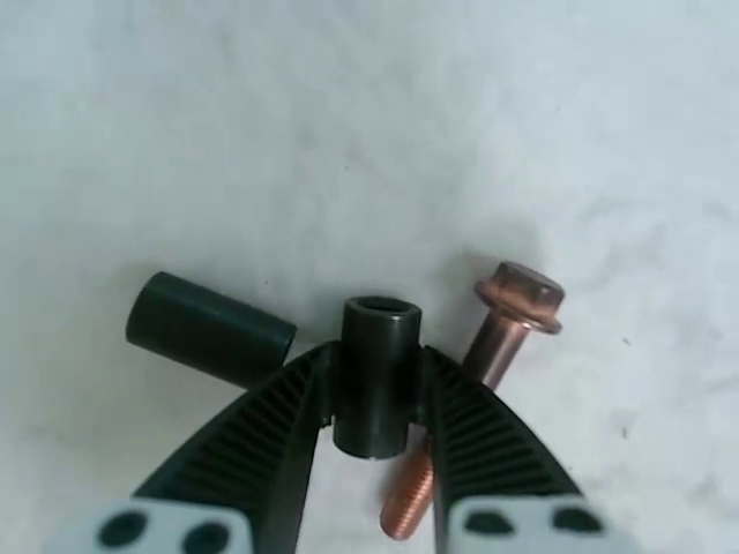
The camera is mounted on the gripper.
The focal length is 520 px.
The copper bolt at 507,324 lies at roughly 12.8 cm from the camera.
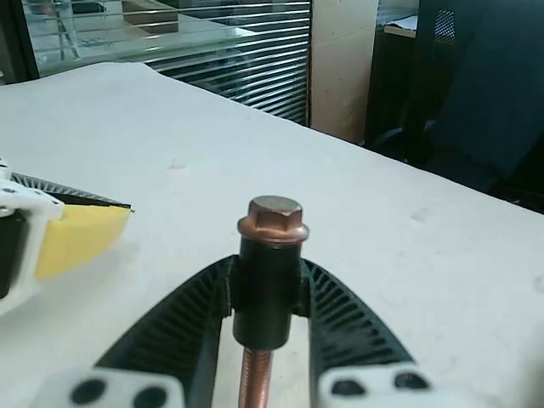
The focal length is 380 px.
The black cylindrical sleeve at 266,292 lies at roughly 12.4 cm from the camera.
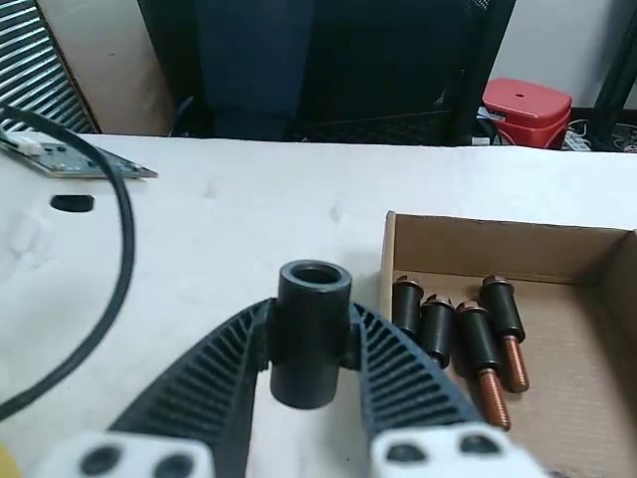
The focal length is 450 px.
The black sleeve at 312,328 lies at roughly 12.2 cm from the camera.
